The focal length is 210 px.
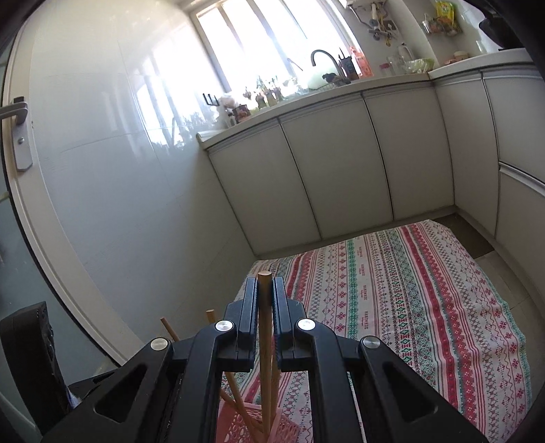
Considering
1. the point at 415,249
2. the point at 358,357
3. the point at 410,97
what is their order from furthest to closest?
1. the point at 410,97
2. the point at 415,249
3. the point at 358,357

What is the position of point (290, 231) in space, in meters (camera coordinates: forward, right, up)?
(1.118, 0.097, -0.051)

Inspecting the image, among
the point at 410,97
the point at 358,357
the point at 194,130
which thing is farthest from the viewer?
the point at 194,130

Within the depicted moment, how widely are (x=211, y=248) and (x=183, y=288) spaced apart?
0.797ft

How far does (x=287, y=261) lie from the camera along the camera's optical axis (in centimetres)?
60.4

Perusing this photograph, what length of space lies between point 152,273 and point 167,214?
225 millimetres

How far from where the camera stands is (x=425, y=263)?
1.210 ft

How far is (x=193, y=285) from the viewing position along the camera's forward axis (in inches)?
27.99

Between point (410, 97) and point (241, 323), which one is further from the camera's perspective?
point (410, 97)

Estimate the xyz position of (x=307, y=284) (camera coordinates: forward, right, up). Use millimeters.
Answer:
(482, 83, -149)

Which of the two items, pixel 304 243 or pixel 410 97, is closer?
pixel 410 97

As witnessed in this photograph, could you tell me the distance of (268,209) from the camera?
1.088m

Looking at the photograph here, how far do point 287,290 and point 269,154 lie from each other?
26.62 inches

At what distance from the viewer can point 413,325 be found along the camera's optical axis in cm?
26.7

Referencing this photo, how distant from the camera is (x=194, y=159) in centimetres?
90.8

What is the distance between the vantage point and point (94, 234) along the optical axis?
1.321 ft

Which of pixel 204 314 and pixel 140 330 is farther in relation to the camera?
pixel 204 314

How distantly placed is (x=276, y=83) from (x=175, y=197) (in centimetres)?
115.9

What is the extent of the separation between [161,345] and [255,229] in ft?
3.621

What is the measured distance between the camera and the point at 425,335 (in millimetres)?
237

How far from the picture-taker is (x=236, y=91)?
1408 mm

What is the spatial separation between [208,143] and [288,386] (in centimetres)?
102.9

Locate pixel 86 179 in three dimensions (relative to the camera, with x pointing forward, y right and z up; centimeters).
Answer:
(40.0, -50.0, 12.2)
